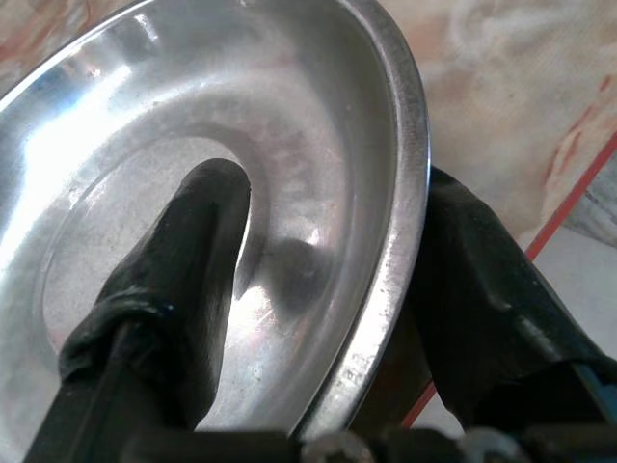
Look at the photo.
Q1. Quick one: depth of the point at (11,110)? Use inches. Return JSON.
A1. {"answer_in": 6.6}

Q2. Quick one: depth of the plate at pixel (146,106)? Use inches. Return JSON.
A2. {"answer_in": 6.8}

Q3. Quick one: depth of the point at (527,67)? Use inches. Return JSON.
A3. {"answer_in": 4.6}

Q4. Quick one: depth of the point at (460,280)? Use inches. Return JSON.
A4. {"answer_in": 2.5}

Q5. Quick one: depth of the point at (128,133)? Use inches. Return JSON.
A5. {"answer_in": 6.8}

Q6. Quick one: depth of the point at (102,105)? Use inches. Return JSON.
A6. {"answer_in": 6.9}

